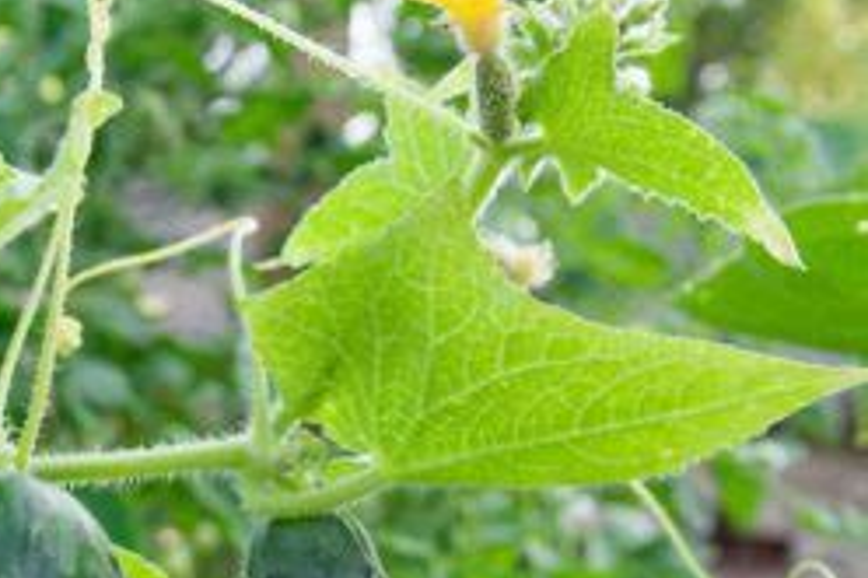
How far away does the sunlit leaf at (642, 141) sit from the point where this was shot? 481 millimetres
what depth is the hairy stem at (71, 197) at 471 millimetres
